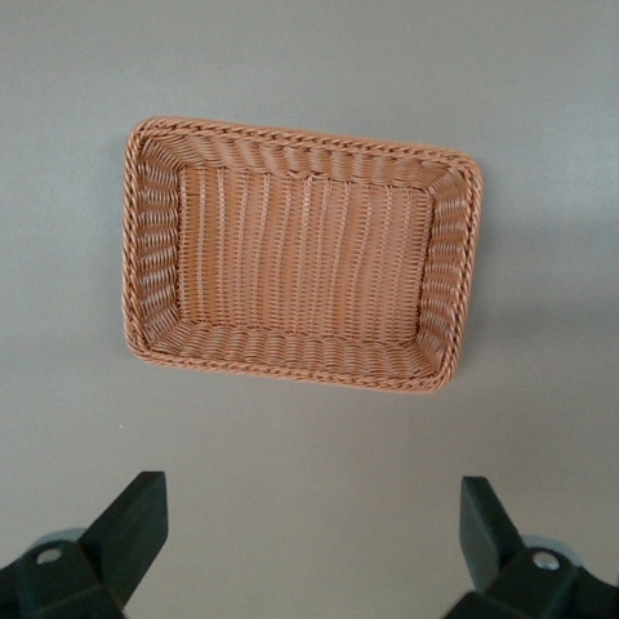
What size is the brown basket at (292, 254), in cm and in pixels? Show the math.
Actual size ~ 34.5 cm
Edge pixels: (124, 236), (470, 274)
Apparent size = sqrt((470 - 124)**2 + (274 - 236)**2) = 348 px
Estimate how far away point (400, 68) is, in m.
0.519
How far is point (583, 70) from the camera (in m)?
0.519
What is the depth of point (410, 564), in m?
0.636
